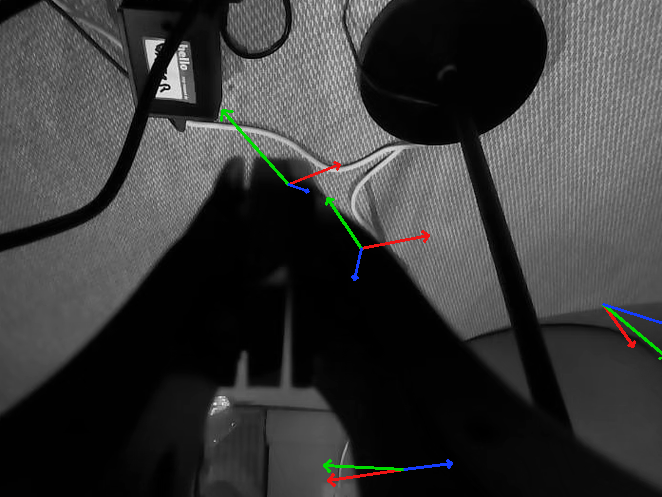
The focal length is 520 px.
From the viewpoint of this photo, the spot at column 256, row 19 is 0.551 m away.
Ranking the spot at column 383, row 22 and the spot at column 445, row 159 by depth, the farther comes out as the spot at column 445, row 159.
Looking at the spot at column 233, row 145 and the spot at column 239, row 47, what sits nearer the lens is the spot at column 239, row 47.
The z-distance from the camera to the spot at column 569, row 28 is 0.594 m.
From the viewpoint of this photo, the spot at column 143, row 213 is 0.741 m away.
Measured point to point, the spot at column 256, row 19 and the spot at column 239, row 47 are 0.037 m apart.
